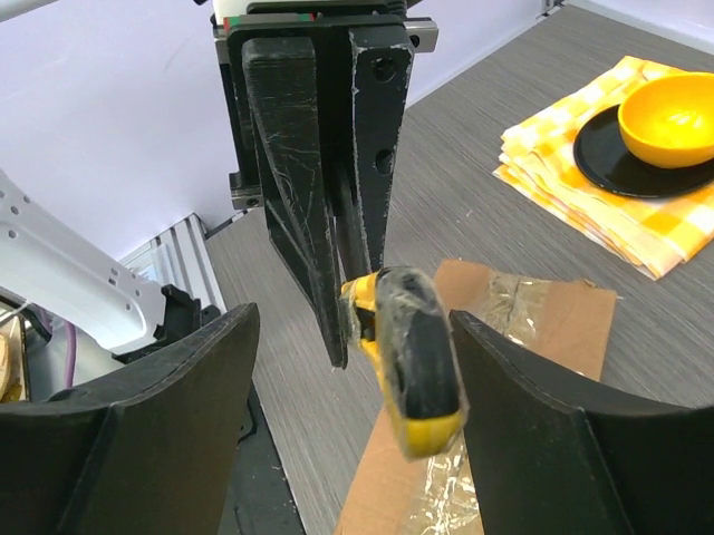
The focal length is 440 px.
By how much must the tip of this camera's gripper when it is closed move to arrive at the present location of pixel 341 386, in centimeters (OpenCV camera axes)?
(-1.5, 11.2, 32.7)

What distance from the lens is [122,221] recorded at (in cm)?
69.7

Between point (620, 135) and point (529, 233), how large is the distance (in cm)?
15.2

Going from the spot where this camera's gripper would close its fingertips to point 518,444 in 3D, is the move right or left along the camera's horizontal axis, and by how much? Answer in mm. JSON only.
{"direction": "right", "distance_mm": 33}

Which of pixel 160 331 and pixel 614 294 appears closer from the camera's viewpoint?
pixel 614 294

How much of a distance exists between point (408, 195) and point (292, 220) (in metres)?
0.448

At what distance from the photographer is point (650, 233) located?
0.426m

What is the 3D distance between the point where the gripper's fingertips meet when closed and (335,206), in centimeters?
5.2

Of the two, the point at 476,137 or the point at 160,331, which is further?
the point at 476,137

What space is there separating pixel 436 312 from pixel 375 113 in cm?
10.2

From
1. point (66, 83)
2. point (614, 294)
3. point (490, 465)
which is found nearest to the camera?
point (490, 465)

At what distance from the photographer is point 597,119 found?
1.674 ft

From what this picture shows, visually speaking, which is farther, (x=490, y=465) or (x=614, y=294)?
(x=614, y=294)

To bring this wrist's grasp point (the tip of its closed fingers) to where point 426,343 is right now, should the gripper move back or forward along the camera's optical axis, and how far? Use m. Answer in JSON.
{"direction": "back", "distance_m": 0.082}

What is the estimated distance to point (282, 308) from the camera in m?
0.564

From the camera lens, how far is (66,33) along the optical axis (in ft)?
1.658

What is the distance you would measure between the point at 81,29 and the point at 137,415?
23.99 inches

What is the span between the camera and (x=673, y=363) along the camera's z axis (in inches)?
14.88

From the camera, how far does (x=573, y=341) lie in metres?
0.328

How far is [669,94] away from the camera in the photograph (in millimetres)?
458

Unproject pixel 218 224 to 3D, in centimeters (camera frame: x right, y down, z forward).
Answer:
(-25.0, -7.5, 77.5)

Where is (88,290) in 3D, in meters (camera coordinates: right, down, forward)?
(-0.222, 0.019, 0.356)

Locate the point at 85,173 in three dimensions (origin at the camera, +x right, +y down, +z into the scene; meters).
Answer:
(-0.393, -0.135, 0.622)

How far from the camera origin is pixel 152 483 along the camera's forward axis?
73 mm

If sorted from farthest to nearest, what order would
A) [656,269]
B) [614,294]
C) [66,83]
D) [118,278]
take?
[66,83], [656,269], [118,278], [614,294]

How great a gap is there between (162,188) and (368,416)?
19.20 inches

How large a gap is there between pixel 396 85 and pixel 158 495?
0.134 metres
